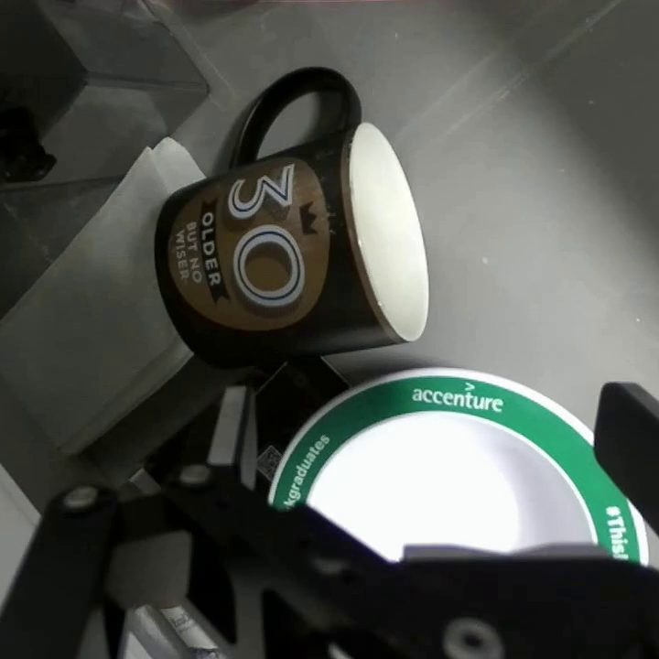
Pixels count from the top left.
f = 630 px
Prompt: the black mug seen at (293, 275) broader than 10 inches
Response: No.

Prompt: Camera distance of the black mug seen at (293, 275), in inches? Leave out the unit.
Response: 9.1

